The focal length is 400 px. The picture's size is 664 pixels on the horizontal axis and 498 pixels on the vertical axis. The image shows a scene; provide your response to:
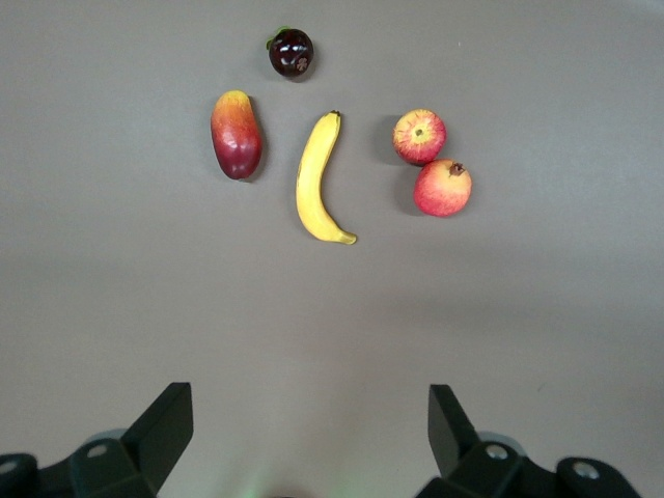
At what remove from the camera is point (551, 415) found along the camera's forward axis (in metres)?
0.65

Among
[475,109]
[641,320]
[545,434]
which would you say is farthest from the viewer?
[545,434]

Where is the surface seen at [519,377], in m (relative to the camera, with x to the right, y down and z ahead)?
(0.296, 0.199, 0.644)

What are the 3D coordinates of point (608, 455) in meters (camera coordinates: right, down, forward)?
(0.452, 0.335, 0.659)

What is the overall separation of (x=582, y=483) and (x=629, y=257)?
64.3 centimetres

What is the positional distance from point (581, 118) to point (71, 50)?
0.75 meters

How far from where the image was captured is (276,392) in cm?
67.0

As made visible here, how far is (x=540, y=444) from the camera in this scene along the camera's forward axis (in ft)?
2.17

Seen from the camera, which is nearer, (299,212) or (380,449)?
(299,212)

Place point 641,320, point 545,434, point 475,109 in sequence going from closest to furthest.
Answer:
point 475,109 < point 641,320 < point 545,434

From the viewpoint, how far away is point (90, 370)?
2.229 ft

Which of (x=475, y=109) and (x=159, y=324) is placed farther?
(x=159, y=324)

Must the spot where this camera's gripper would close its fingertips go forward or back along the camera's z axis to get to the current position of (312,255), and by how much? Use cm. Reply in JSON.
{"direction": "forward", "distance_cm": 46.2}

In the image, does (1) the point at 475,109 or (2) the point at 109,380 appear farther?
(2) the point at 109,380

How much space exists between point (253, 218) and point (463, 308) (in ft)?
1.17

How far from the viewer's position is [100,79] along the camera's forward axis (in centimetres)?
59.3

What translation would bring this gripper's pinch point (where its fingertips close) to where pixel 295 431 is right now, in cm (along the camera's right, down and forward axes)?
(-5.8, 24.0, 51.6)

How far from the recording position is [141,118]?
0.60 m

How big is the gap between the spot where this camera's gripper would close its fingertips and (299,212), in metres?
0.44

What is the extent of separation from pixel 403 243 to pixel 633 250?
0.35m

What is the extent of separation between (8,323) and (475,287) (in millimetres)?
770

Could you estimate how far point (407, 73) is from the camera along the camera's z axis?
0.57 metres

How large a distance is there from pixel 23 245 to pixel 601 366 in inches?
37.31

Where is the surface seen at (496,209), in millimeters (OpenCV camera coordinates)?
(241, -66, 600)

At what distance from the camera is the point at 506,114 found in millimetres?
576

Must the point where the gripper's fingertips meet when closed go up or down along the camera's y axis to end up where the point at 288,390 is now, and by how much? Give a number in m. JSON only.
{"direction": "down", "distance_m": 0.166}

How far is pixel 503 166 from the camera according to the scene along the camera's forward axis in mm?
589
